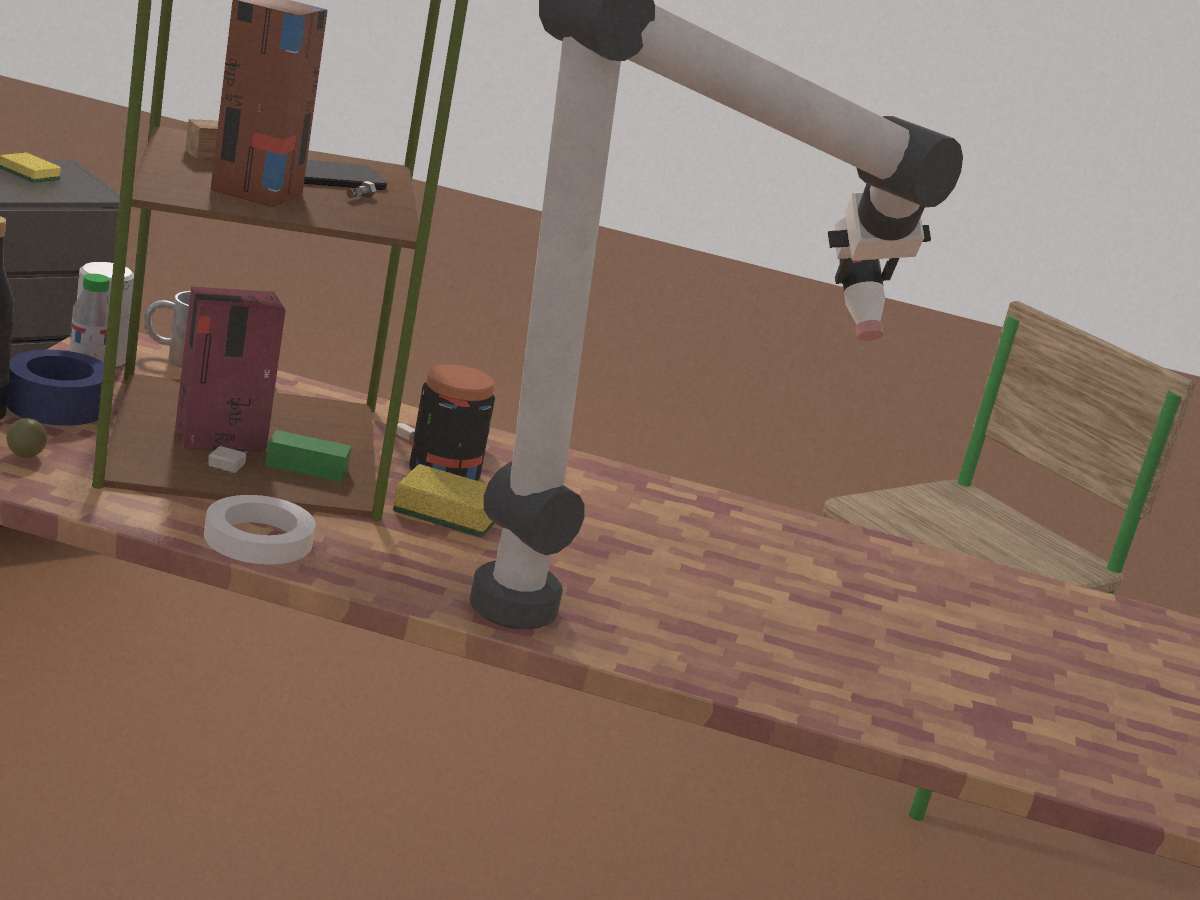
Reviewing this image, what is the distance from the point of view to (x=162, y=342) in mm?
2227

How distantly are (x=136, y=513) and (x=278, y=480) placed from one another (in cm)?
18.1

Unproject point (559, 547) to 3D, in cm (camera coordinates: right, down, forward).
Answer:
(-4.1, 9.8, 173.9)

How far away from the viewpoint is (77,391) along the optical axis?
77.71 inches

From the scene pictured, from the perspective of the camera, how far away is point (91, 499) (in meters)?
1.828

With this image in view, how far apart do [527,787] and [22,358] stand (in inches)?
52.50

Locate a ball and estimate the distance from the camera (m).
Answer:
(26,437), 1.864 m

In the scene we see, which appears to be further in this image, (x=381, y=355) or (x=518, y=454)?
(x=381, y=355)

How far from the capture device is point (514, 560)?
5.713 feet

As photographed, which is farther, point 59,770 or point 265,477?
point 59,770

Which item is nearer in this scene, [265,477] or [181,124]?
[265,477]

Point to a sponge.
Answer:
[443, 500]

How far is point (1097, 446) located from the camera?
3.246 metres

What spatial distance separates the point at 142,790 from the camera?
9.135 feet

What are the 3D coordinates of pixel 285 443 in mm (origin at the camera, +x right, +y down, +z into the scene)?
(-359, -7, 1963)

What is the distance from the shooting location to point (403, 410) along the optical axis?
2231 millimetres

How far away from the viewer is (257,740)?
297.9cm

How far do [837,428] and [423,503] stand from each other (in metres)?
3.231

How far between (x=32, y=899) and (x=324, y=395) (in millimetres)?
901
